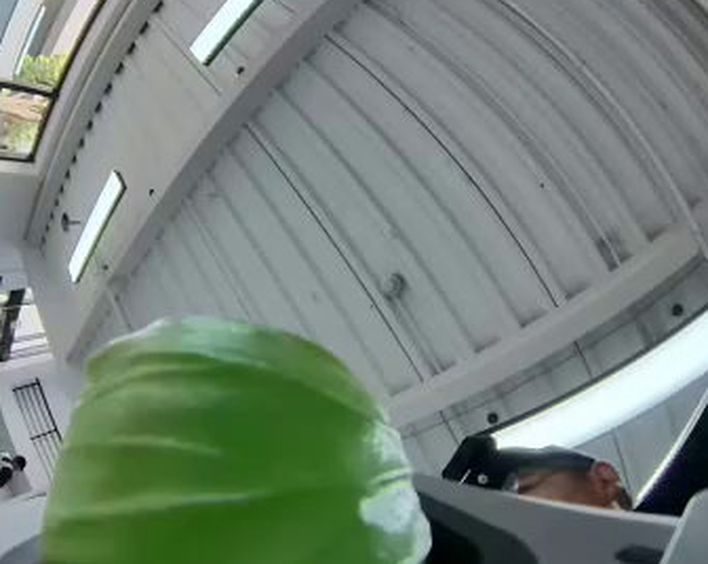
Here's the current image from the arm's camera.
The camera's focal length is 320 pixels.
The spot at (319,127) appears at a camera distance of 173.0 centimeters.
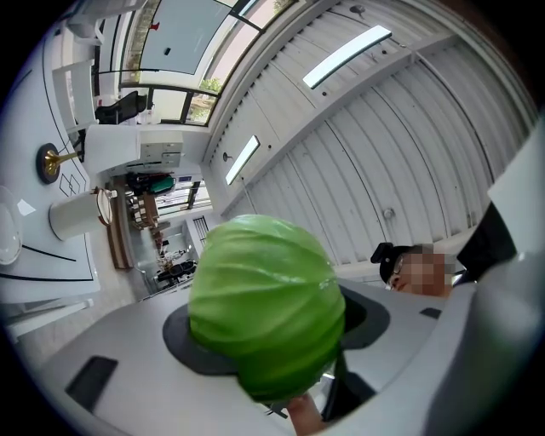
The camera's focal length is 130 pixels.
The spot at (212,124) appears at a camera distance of 268.1 centimeters.
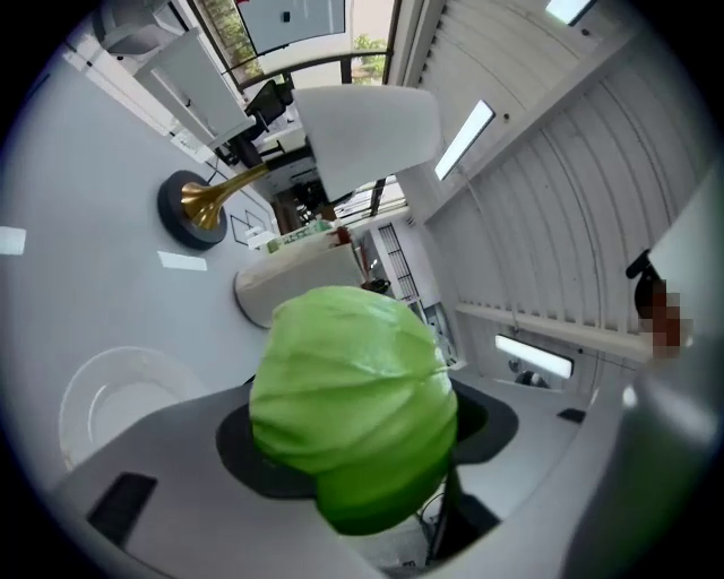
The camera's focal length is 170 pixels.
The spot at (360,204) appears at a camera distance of 584.6 centimeters.
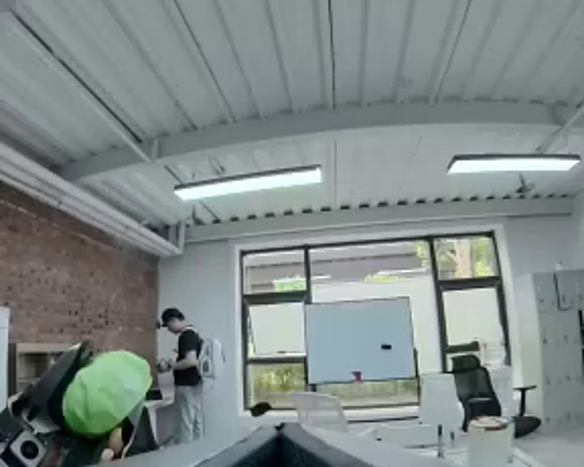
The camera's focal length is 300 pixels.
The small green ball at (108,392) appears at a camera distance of 22.9 centimeters.
